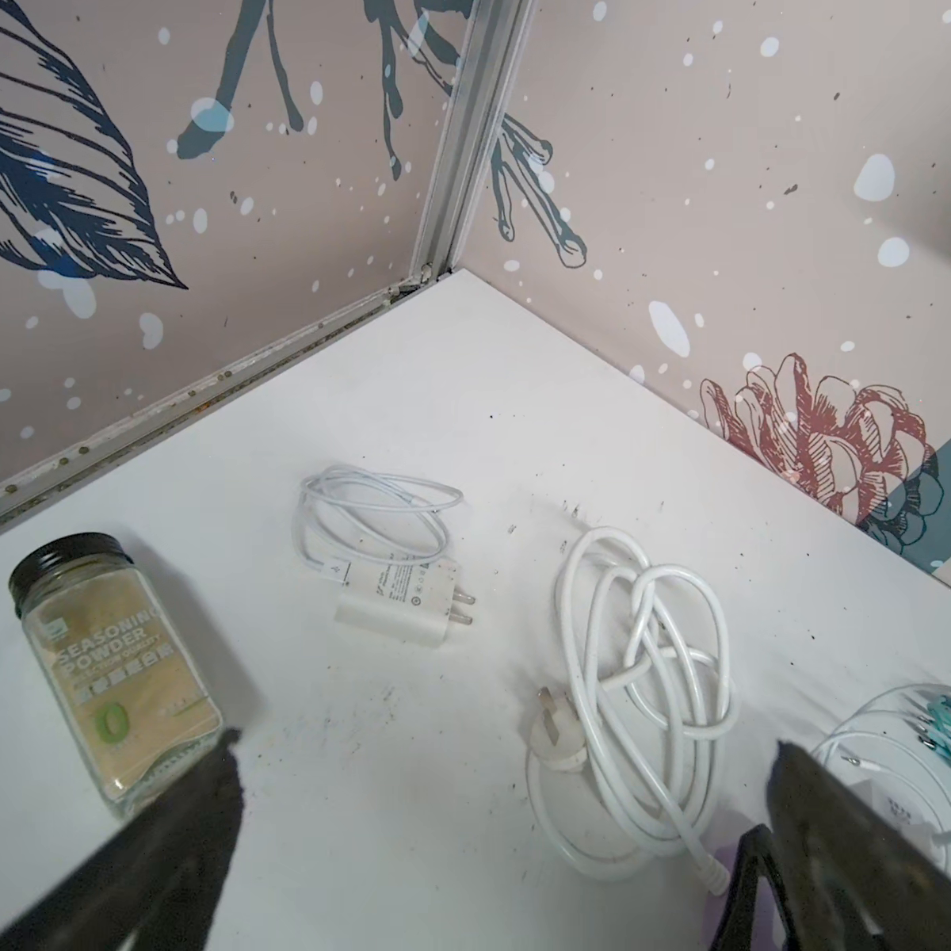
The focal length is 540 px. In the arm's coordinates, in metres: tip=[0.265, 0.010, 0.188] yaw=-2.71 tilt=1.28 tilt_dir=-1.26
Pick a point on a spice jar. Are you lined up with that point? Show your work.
Spice jar: pixel (115, 666)
Where the gripper would land if lowered straight down: (338, 918)
Offset right in the picture: about -0.105 m
Offset up in the picture: about 0.062 m
Picture right, in the arm's axes = (cos(yaw), sin(yaw)) = (cos(-2.71), sin(-2.71)) = (-0.908, -0.418)
Picture up, in the arm's axes = (-sin(yaw), cos(yaw)) = (0.418, -0.908)
Move = offset right * picture right + offset up * picture up = -0.105 * (-0.908, -0.418) + 0.062 * (0.418, -0.908) = (0.121, -0.012) m
Target = tip + move = (0.265, 0.010) + (0.121, -0.012) = (0.386, -0.002) m
Distance to move = sqrt(0.121^2 + (-0.012)^2) = 0.122 m
Lined up (within 0.02 m)? 0.122 >= 0.02, so no
